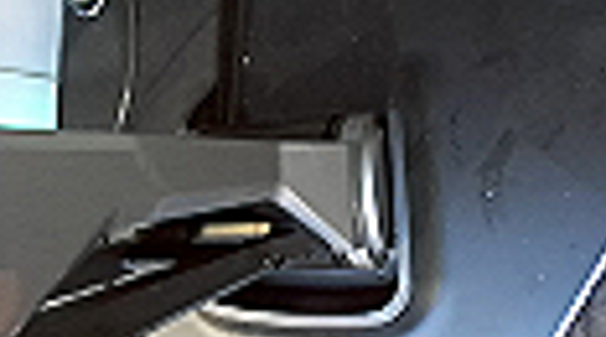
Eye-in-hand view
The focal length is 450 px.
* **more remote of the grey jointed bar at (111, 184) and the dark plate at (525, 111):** The dark plate
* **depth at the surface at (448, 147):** 38.4 cm
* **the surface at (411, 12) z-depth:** 40.8 cm
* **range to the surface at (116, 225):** 15.1 cm
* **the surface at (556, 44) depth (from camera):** 35.5 cm
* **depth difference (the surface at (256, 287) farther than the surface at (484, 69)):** 10.5 cm
